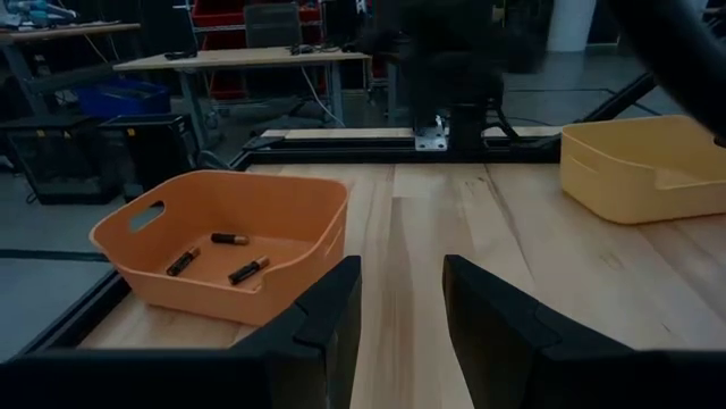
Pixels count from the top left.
range to the orange bin near (x=284, y=210) from gripper tips:
30 cm
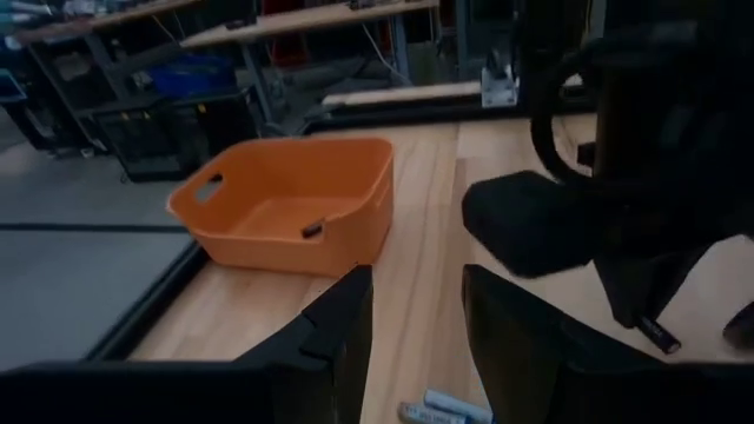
range to the orange bin near (x=295, y=216) from gripper tips:
35 cm
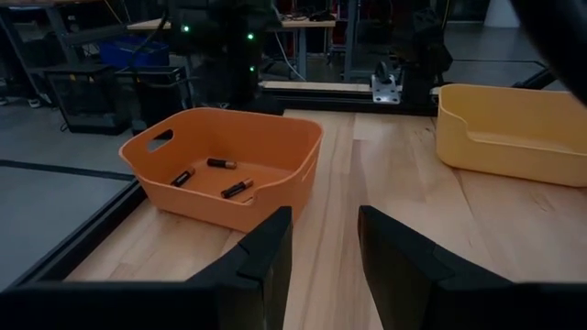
range to the small battery near (x=215, y=163) from gripper tips:
33 cm
